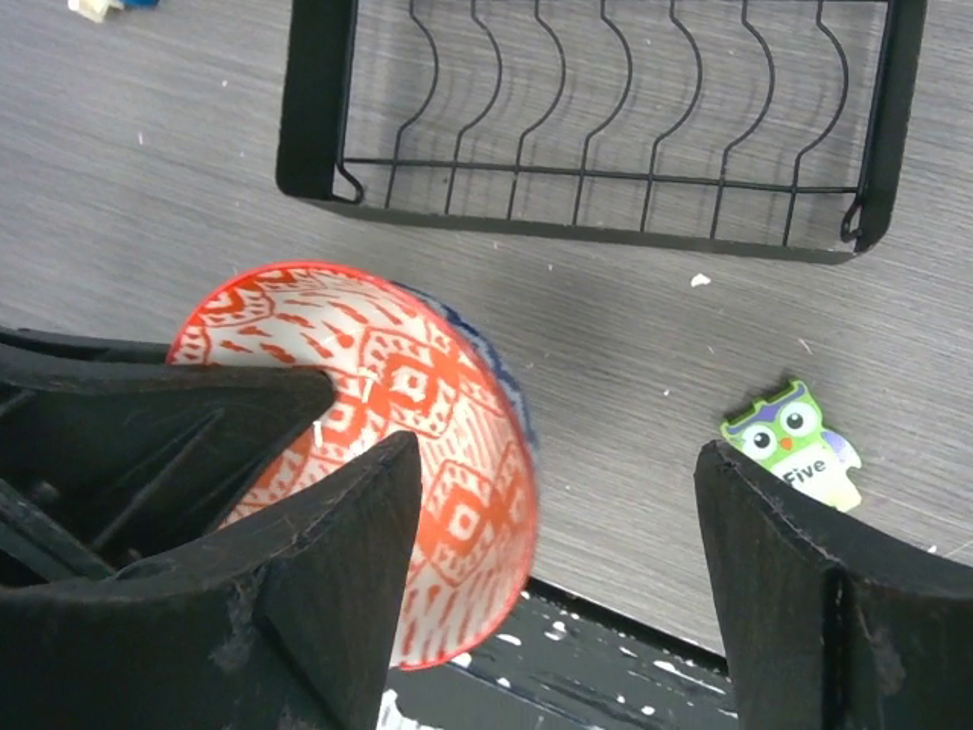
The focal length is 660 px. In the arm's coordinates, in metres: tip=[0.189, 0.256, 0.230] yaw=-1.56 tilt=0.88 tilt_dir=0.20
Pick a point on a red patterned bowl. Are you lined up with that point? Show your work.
Red patterned bowl: at (301, 312)
Spot straight below the gripper: (650, 400)
Gap right in the picture: about -0.081 m
Gap up in the picture: about 0.035 m
Picture right, in the arm's axes = (cos(yaw), sin(yaw)) = (cos(-1.56), sin(-1.56)) = (0.011, -1.000)
Picture up, in the arm's axes = (-sin(yaw), cos(yaw)) = (1.000, 0.011)
Move = gap right * picture right + gap up * picture up = -0.081 * (0.011, -1.000) + 0.035 * (1.000, 0.011) = (0.034, 0.081) m
Target = tip + move = (0.189, 0.256) + (0.034, 0.081) = (0.223, 0.337) m
Length of the move = sqrt(0.034^2 + 0.081^2) = 0.088 m
Lined up (within 0.02 m)? 0.088 >= 0.02, so no
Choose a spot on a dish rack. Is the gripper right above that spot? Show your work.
Dish rack: at (642, 122)
Spot straight below the gripper: (650, 400)
Gap right in the picture: about -0.003 m
Gap up in the picture: about 0.150 m
Picture right, in the arm's axes = (cos(yaw), sin(yaw)) = (cos(-1.56), sin(-1.56)) = (0.011, -1.000)
Picture up, in the arm's axes = (-sin(yaw), cos(yaw)) = (1.000, 0.011)
Move = gap right * picture right + gap up * picture up = -0.003 * (0.011, -1.000) + 0.150 * (1.000, 0.011) = (0.150, 0.005) m
Target = tip + move = (0.189, 0.256) + (0.150, 0.005) = (0.339, 0.261) m
Length of the move = sqrt(0.150^2 + 0.005^2) = 0.150 m
Lined up (within 0.02 m)? 0.150 >= 0.02, so no
